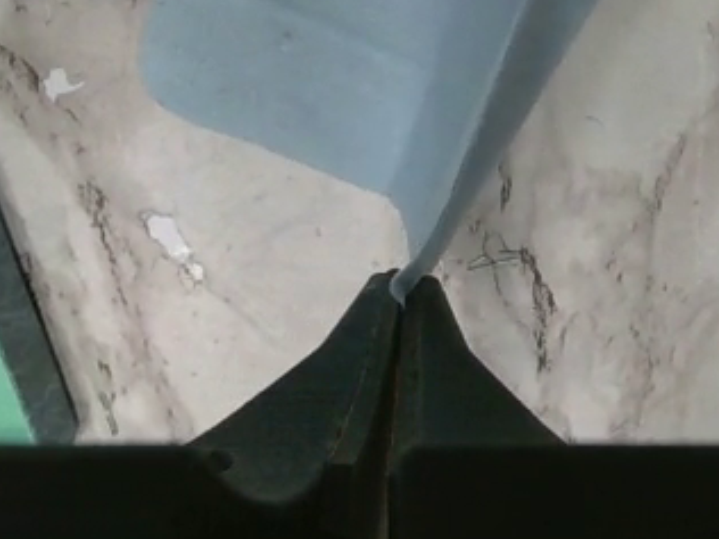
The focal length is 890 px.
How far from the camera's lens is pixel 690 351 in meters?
0.193

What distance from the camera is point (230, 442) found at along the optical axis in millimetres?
84

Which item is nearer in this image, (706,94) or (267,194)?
(706,94)

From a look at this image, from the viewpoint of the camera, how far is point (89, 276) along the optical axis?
0.221m

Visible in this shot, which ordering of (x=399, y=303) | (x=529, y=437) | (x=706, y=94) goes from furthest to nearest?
(x=706, y=94) > (x=399, y=303) > (x=529, y=437)

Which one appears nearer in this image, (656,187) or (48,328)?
(656,187)

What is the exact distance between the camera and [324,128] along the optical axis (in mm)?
192

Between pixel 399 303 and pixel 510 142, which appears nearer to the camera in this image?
pixel 399 303

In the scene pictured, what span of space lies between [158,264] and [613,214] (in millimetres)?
106

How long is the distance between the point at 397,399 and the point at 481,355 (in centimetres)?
11.0

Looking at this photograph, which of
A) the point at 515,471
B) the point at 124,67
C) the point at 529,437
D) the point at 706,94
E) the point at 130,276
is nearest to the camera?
the point at 515,471

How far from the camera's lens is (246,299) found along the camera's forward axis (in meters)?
0.214

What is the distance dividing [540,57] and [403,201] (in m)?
0.043

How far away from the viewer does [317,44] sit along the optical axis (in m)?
0.184

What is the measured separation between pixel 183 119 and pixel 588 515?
178 millimetres

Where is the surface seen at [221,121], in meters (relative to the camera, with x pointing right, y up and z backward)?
(-0.030, 0.033, -0.197)

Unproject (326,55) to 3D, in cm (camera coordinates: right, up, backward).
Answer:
(-0.7, 4.5, -18.5)

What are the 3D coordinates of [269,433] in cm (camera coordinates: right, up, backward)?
(-0.8, -1.5, -8.5)

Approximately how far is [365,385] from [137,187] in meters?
0.125

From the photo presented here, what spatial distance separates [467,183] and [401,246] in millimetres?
22

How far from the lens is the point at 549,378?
204mm

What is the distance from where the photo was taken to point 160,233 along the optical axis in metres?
0.212

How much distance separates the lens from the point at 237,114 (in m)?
0.195
